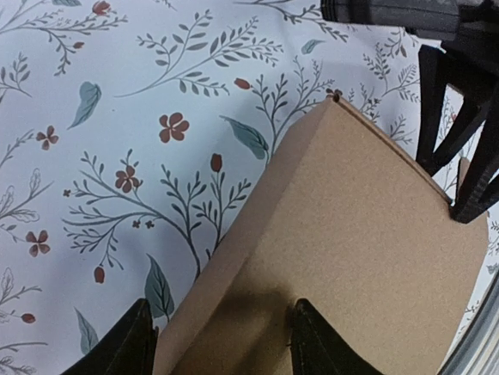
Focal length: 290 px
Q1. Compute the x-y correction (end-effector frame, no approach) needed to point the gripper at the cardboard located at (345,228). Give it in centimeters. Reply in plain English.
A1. 4.7 centimeters to the right and 2.1 centimeters up, then it's aligned.

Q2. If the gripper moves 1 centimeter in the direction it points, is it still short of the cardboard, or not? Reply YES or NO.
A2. YES

